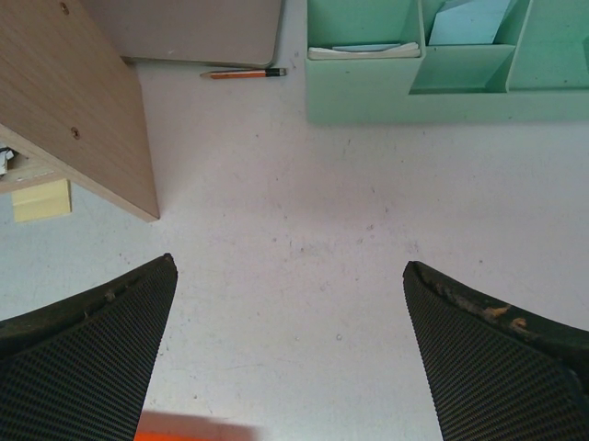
Moving straight along its axis, the tool tip reaches the level of the mint plastic organiser seen at (405, 93) after 18.5 centimetres.
Centering the tool tip on the mint plastic organiser seen at (405, 93) calls for a sideways translation of 8.9 centimetres to the right.
